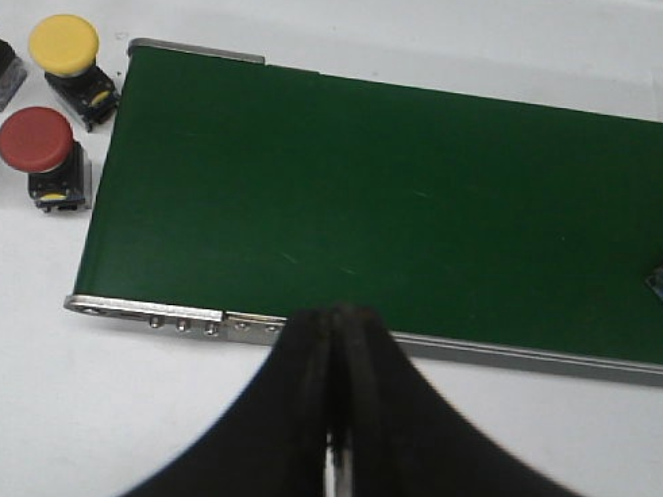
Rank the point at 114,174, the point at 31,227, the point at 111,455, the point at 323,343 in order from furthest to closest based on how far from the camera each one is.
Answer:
the point at 31,227, the point at 111,455, the point at 114,174, the point at 323,343

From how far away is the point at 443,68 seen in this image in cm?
48.0

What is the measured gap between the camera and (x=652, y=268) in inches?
14.82

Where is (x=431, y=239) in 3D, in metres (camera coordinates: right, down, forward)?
(0.055, -0.005, 0.367)

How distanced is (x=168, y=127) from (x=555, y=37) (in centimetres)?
30.9

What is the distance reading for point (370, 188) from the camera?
14.64 inches

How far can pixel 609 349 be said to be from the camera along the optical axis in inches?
14.15

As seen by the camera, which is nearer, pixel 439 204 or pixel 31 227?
pixel 439 204

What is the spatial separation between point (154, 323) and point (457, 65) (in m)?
0.288

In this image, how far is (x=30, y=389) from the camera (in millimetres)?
385

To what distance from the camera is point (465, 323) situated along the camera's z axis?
1.164ft

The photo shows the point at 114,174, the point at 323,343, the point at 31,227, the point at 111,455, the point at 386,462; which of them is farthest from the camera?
the point at 31,227

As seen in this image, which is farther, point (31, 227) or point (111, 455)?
point (31, 227)

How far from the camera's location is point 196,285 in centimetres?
34.4

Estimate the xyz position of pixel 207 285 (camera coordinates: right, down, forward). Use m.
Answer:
(-0.064, 0.019, 0.344)

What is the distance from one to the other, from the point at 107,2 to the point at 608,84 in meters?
0.372

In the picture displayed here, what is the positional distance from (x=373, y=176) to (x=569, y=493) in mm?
315

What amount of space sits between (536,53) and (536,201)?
169 mm

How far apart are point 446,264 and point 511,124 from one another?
0.098 metres

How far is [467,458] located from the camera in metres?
0.072

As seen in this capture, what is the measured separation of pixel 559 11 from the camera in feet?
1.665

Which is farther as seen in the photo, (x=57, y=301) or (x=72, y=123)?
(x=72, y=123)

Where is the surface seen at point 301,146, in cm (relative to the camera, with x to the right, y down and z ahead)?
(-1.7, -5.8, 37.4)
